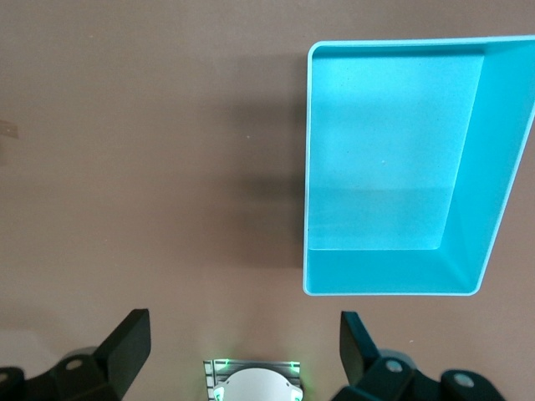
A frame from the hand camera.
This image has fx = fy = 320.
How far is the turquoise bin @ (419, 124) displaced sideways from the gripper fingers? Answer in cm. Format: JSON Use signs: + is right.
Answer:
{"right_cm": 22.0}
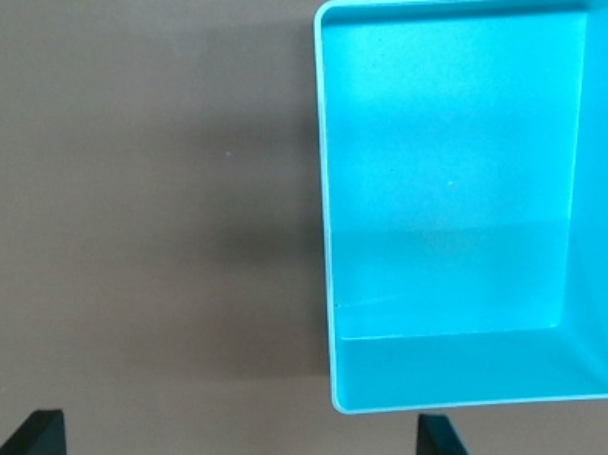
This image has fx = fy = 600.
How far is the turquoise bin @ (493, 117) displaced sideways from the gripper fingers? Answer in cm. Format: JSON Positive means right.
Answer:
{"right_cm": 19.2}
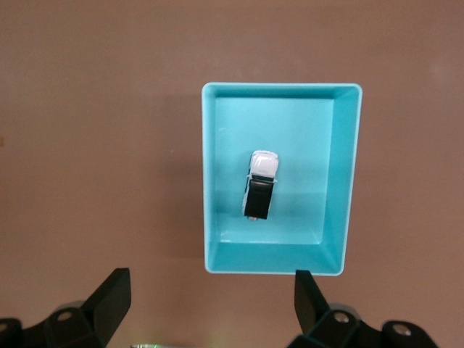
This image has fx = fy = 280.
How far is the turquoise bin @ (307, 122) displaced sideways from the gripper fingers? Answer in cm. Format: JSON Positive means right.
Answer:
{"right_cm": 15.1}
